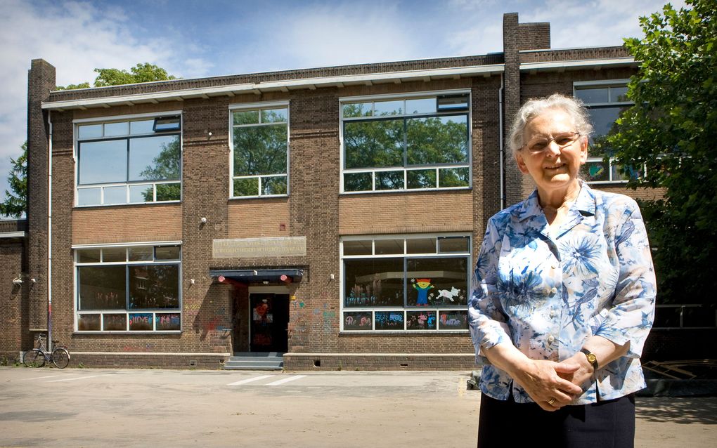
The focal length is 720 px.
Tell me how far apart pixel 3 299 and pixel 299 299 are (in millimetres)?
10017

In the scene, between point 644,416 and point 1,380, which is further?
point 1,380

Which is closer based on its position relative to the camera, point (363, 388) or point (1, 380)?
point (363, 388)

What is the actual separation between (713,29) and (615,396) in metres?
12.8

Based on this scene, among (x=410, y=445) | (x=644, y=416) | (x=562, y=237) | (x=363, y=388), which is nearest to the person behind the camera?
(x=562, y=237)

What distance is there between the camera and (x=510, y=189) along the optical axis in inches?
779

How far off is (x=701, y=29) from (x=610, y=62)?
18.8ft

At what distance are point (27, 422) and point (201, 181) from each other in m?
12.5

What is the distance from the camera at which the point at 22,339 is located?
2311cm

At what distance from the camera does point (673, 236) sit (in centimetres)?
1412

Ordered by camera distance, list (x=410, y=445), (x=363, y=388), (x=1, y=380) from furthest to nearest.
(x=1, y=380), (x=363, y=388), (x=410, y=445)

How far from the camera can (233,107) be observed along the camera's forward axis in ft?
72.2

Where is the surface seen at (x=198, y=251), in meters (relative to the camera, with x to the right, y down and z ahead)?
(-4.83, 0.82, 21.80)

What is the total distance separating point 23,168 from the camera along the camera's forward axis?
1487 inches

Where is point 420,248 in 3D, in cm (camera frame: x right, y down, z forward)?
(177, 69, 2048)

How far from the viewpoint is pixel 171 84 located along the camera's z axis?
73.5 feet

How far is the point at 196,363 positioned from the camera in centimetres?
2145

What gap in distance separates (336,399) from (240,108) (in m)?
11.8

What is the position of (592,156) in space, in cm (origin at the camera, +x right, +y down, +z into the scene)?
(641, -184, 1972)

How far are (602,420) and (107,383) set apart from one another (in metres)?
16.1

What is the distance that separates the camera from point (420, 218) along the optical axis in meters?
20.4

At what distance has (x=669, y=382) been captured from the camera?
478 inches

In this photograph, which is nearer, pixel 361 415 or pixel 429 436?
pixel 429 436
